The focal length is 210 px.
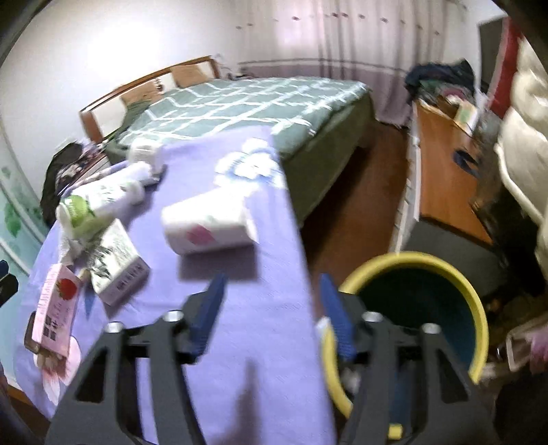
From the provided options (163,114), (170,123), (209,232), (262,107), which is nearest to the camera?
(209,232)

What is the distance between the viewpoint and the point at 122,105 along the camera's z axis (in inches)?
60.65

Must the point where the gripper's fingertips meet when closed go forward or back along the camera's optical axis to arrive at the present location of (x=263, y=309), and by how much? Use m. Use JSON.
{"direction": "forward", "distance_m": 0.039}

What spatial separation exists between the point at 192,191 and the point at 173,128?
3.693 feet

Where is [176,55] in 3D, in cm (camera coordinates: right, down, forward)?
(-119.7, -212.4, 179.8)

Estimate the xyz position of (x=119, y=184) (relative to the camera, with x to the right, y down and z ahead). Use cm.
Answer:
(-23.4, -6.1, 25.7)

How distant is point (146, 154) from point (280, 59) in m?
3.011

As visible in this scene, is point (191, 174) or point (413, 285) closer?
point (413, 285)

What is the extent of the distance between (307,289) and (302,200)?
2.338 feet

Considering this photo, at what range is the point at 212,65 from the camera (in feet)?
7.331

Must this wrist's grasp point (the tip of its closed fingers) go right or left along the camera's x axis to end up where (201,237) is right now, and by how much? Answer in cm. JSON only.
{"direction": "left", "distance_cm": 6.5}

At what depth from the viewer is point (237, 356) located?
0.467ft

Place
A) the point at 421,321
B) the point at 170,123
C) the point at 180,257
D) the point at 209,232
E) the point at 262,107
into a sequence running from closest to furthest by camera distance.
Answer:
the point at 209,232 < the point at 180,257 < the point at 421,321 < the point at 262,107 < the point at 170,123

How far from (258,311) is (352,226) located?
3.713 feet

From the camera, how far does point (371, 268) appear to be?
23.1 centimetres

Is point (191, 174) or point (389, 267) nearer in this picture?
point (389, 267)

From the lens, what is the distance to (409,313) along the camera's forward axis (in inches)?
10.28

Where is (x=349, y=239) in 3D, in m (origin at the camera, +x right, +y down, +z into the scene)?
(0.436, 0.084, 1.126)

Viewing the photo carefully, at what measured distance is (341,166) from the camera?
1.169 metres

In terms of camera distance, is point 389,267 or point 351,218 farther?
point 351,218

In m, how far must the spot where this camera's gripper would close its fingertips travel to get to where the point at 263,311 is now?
0.054

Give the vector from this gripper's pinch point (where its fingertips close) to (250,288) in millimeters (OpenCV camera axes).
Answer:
(-20, 22, 56)

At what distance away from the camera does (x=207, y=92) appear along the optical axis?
1863 millimetres

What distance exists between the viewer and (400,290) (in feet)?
0.831

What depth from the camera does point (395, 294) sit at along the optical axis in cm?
25.8

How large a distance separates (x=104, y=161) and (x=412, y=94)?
294.2 cm

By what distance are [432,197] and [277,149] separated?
20.53 inches
